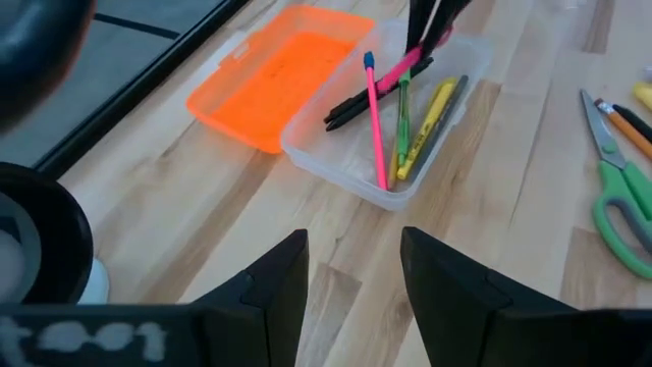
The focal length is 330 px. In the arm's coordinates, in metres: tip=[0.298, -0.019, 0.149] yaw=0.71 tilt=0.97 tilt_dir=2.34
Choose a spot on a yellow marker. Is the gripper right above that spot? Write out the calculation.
Yellow marker: pixel (444, 90)
Spot straight below the gripper: (361, 340)
Offset right in the image ≈ 0.099 m
Offset up in the image ≈ 0.233 m
Image right, in the arm's axes = (cos(yaw), sin(yaw)) = (cos(0.71), sin(0.71)) = (0.758, 0.652)
Image up, in the arm's axes = (-sin(yaw), cos(yaw)) = (-0.652, 0.758)
Move = offset right · image right + offset up · image up = 0.099 · (0.758, 0.652) + 0.233 · (-0.652, 0.758) = (-0.077, 0.241) m
Target = tip + move = (0.298, -0.019) + (-0.077, 0.241) = (0.221, 0.222) m
Distance to move = √((-0.077)² + 0.241²) = 0.253 m
Lined up (within 0.02 m)? 0.253 ≥ 0.02, so no
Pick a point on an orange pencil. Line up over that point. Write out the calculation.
Orange pencil: pixel (605, 107)
Spot straight below the gripper: (361, 340)
Offset right in the image ≈ 0.245 m
Offset up in the image ≈ 0.197 m
Image right, in the arm's axes = (cos(yaw), sin(yaw)) = (cos(0.71), sin(0.71)) = (0.758, 0.652)
Image up, in the arm's axes = (-sin(yaw), cos(yaw)) = (-0.652, 0.758)
Move = offset right · image right + offset up · image up = 0.245 · (0.758, 0.652) + 0.197 · (-0.652, 0.758) = (0.057, 0.309) m
Target = tip + move = (0.298, -0.019) + (0.057, 0.309) = (0.355, 0.290) m
Distance to move = √(0.057² + 0.309²) = 0.314 m
Lined up already (within 0.02 m)? 0.314 ≥ 0.02, so no
